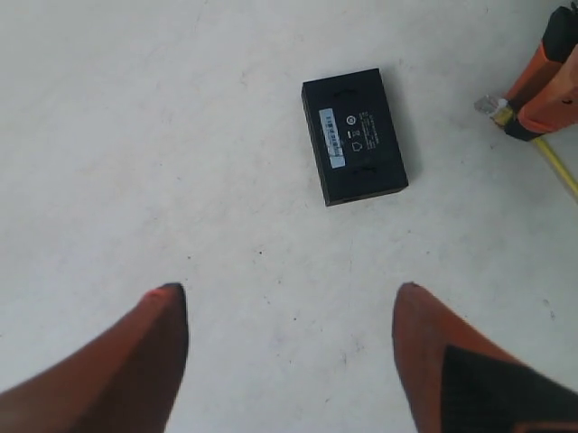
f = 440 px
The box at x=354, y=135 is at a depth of 28.9 cm.
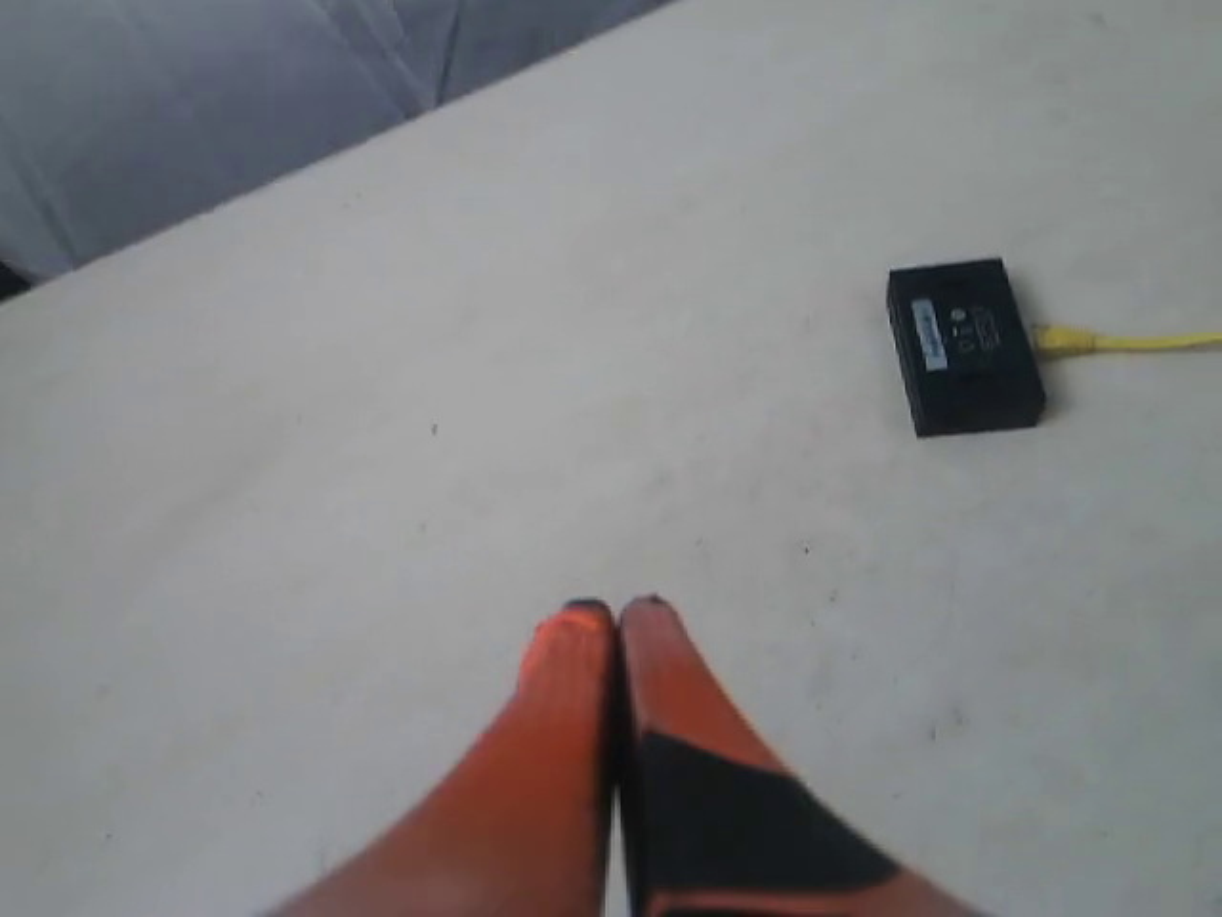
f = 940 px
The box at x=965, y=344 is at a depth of 43.3 cm.
